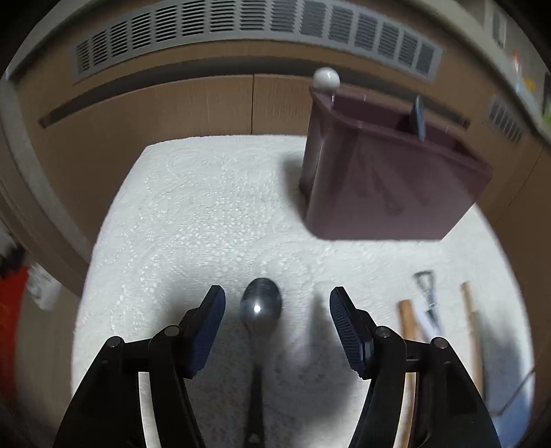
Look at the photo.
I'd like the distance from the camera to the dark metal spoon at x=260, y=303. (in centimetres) roughly 12.5 centimetres
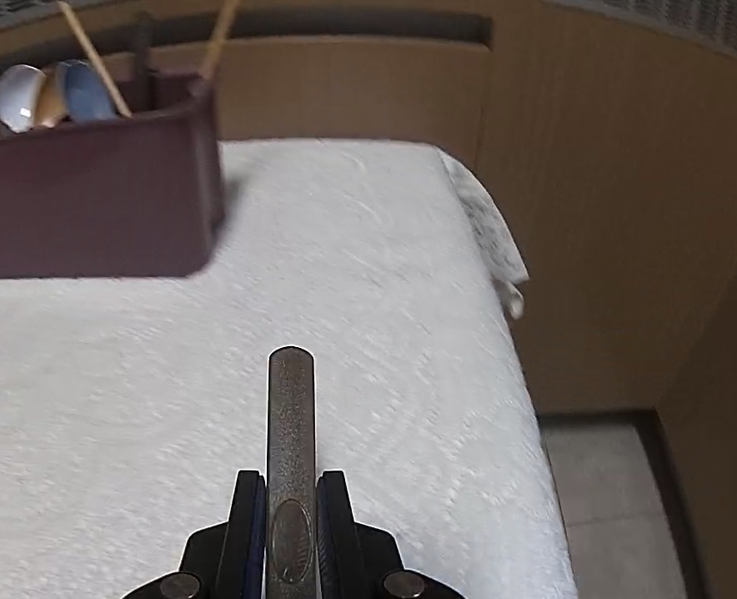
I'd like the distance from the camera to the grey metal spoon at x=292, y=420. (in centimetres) roughly 12.7 centimetres
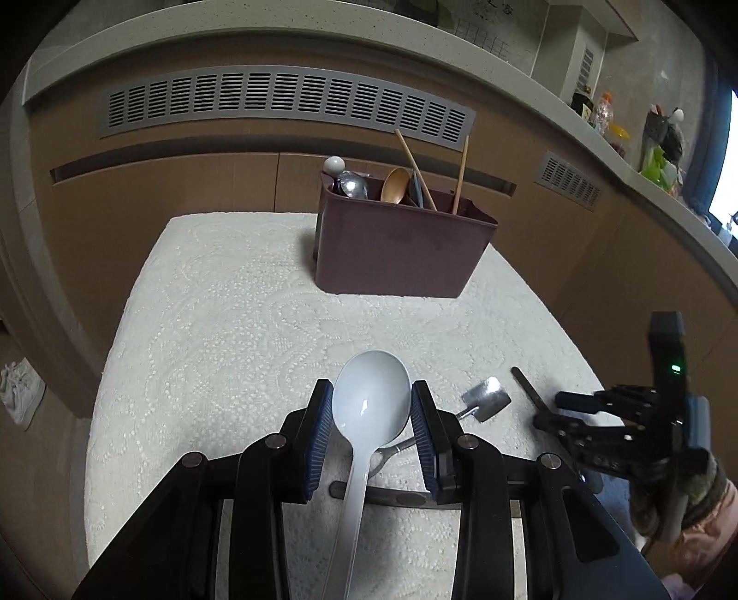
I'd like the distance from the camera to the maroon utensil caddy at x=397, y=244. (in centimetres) roughly 26.4 centimetres
